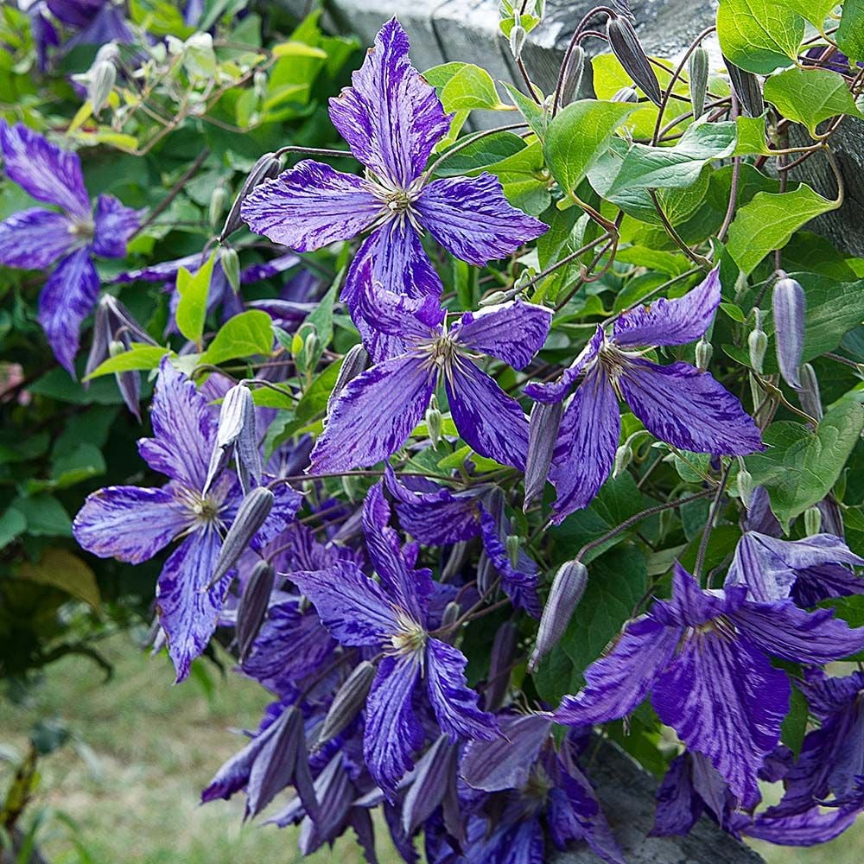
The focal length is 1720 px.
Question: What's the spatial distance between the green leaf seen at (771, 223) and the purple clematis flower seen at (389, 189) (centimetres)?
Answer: A string stretched from the green leaf seen at (771, 223) to the purple clematis flower seen at (389, 189) would measure 14.2cm.

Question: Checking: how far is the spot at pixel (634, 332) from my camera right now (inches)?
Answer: From the lens, the spot at pixel (634, 332) is about 23.2in away.

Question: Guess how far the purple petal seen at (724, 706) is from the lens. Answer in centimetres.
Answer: From the lens, the purple petal seen at (724, 706) is about 60.4cm away.

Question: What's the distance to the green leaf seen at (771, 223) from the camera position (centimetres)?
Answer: Along the camera's viewing axis, the green leaf seen at (771, 223) is 62.7cm out.

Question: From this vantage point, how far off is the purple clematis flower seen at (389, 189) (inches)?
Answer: The camera sees the purple clematis flower seen at (389, 189) at a depth of 25.3in.

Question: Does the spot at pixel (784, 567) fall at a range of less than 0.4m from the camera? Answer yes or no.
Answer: no

